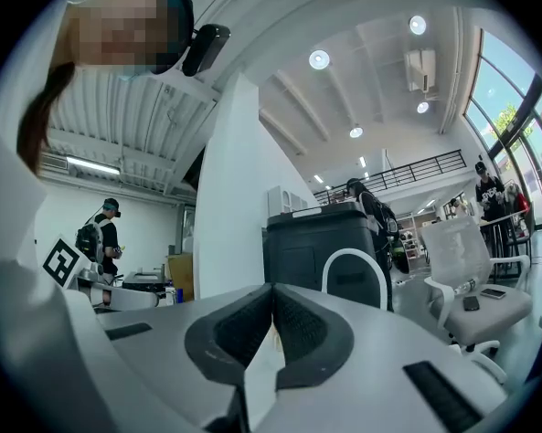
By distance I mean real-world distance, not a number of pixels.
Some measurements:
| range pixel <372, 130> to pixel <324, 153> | 2.22 m. |
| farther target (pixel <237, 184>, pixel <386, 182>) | Pixel <386, 182>. |
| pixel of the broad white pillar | <229, 192> |
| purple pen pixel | Not in view. |
